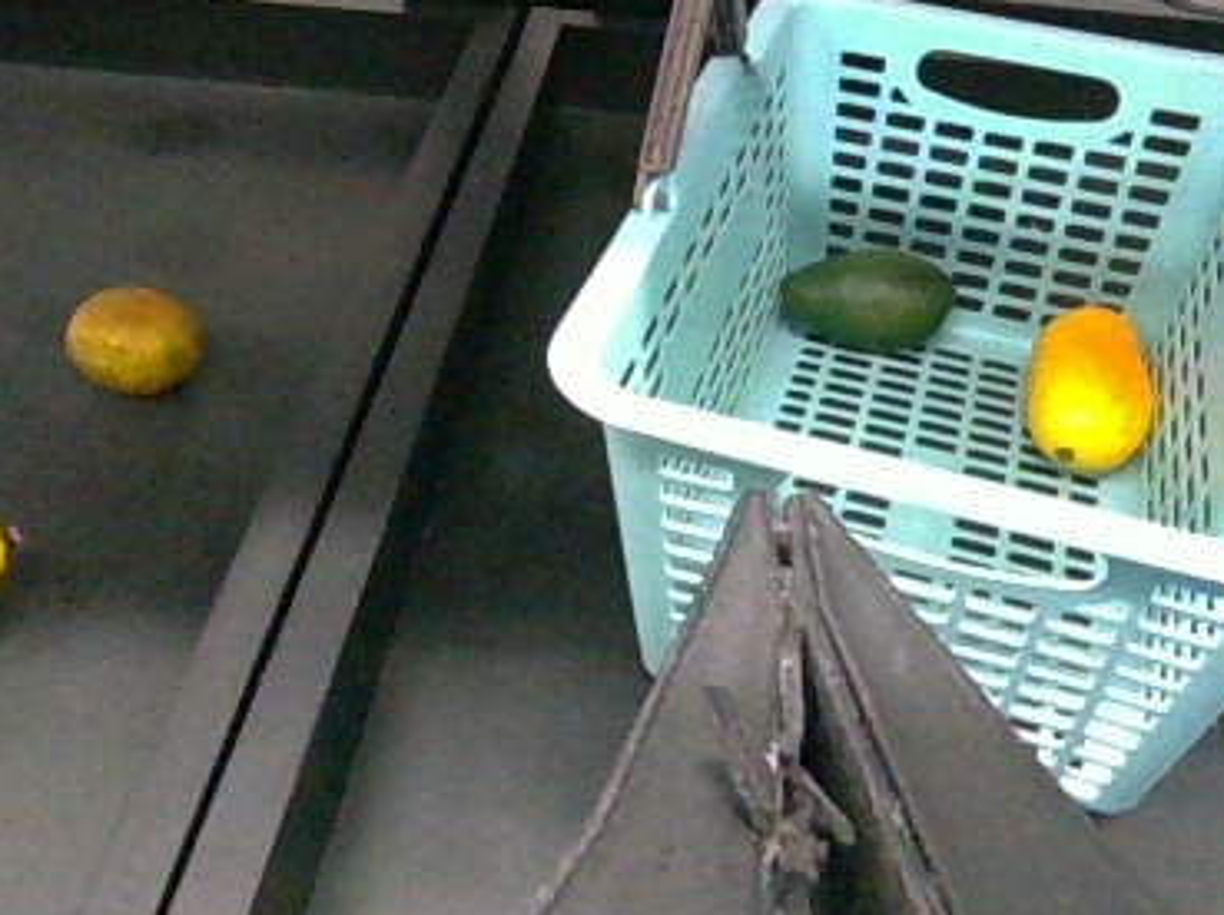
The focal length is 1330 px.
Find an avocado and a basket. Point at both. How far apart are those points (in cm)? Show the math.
Avocado: pixel (857, 296), depth: about 74.4 cm
Basket: pixel (1152, 180), depth: about 72.2 cm
Difference in the image plane: about 17.1 cm
Depth difference = 74.4 - 72.2 = 2.2 cm
Total distance = sqrt(difference in the image plane^2 + depth difference^2) = sqrt(17.1^2 + 2.2^2) = 17.2 cm
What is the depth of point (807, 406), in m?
0.731
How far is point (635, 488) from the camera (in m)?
0.488
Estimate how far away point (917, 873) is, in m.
0.069
